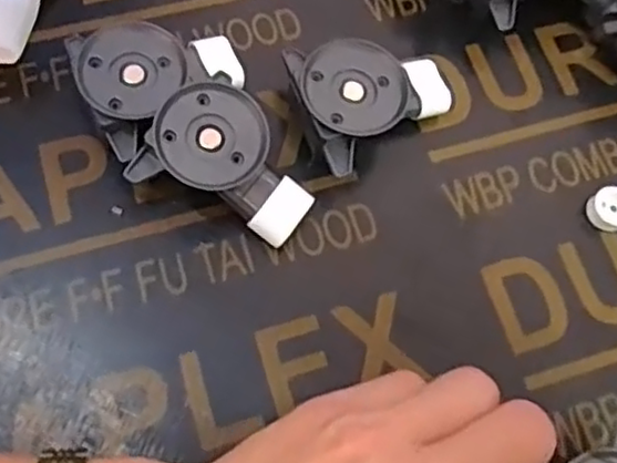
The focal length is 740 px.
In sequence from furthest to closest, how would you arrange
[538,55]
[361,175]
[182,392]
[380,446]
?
[538,55]
[361,175]
[182,392]
[380,446]

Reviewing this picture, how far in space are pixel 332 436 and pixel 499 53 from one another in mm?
199

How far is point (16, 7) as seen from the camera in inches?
10.43

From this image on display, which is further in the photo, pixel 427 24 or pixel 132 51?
pixel 427 24

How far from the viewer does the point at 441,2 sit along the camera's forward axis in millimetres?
345

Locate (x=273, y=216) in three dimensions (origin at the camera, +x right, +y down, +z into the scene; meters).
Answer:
(-0.014, -0.006, 0.283)

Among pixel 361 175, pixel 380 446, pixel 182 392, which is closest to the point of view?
pixel 380 446

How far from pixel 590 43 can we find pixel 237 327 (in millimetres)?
211

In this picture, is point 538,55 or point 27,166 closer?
point 27,166

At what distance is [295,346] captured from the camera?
0.924ft

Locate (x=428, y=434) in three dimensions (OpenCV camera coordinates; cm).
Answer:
(3.5, 6.0, 22.4)

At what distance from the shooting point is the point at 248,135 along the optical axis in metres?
0.28

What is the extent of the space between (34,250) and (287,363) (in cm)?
10.6

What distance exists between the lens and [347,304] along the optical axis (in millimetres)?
290

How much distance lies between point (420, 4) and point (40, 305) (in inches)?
8.43

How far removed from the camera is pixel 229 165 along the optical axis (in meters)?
0.27

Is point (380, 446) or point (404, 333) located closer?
point (380, 446)

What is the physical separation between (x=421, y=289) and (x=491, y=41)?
0.12 metres

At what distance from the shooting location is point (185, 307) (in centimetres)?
27.9

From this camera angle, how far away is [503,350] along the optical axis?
293mm

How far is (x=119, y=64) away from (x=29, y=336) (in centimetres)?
10.8

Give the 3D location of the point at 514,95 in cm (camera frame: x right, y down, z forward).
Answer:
(9.0, -6.0, 33.3)

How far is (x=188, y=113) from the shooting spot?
0.27 meters
